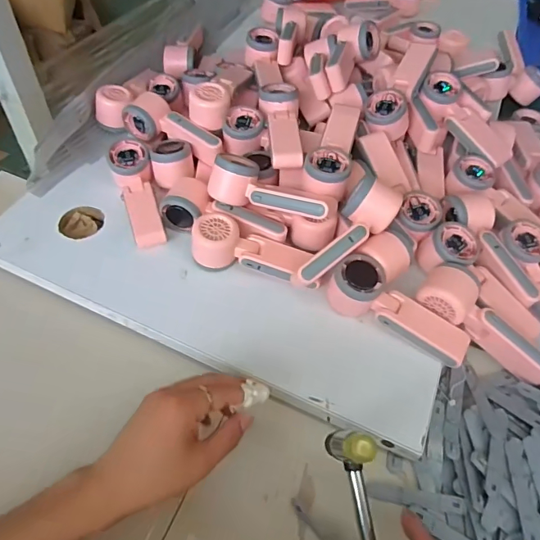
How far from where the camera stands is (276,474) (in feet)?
1.56

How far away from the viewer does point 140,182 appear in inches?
24.41

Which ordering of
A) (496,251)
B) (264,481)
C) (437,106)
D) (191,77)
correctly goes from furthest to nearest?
(191,77), (437,106), (496,251), (264,481)

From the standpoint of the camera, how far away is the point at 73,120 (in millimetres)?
655

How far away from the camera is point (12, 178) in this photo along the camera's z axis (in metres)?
0.69

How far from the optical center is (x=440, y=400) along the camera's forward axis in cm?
51.6

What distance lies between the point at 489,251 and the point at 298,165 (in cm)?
26.2

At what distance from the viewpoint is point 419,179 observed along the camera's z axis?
2.169 ft

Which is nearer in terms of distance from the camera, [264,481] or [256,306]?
[264,481]

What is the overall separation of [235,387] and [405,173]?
39.5 cm

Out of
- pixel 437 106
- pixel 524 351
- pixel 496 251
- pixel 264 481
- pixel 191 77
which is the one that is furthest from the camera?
pixel 191 77

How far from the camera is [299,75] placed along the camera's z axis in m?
0.72

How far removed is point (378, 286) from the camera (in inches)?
20.44

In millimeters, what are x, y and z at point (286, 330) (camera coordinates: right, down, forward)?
(19, 73, 569)

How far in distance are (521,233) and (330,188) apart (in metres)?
0.25

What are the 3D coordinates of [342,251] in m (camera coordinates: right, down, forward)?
(0.081, -0.023, 0.526)

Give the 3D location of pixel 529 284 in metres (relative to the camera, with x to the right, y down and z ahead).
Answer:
(0.309, 0.016, 0.560)

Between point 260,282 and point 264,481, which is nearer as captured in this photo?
point 264,481

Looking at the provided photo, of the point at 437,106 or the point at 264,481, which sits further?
the point at 437,106

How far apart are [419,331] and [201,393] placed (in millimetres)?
264

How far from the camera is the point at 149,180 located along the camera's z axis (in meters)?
0.63

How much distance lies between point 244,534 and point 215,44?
83.5 cm

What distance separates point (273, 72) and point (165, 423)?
574mm
